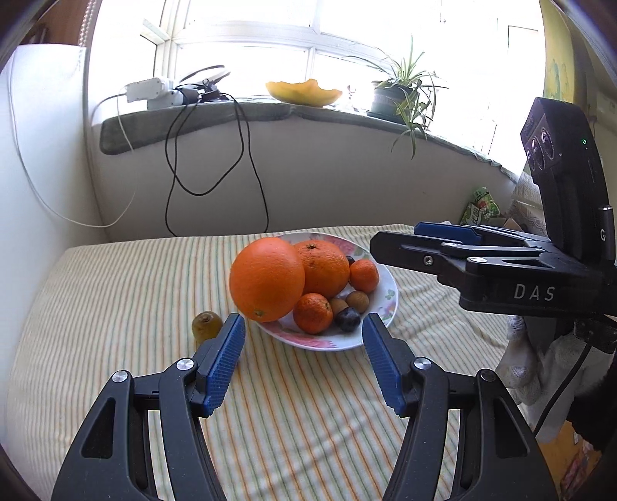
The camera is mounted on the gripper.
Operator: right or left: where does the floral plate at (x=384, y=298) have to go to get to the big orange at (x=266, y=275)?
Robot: left
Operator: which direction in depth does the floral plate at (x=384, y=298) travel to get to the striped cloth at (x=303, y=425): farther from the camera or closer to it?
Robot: closer
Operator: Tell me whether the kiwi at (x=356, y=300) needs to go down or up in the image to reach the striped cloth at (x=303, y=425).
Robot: down
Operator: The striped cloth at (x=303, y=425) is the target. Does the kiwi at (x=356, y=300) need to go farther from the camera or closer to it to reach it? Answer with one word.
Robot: closer
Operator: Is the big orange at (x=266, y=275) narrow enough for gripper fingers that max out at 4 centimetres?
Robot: no
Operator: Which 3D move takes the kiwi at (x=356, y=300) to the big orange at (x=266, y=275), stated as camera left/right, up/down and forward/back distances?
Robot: left: 8.4 centimetres; up: 3.2 centimetres; back: 6.9 centimetres
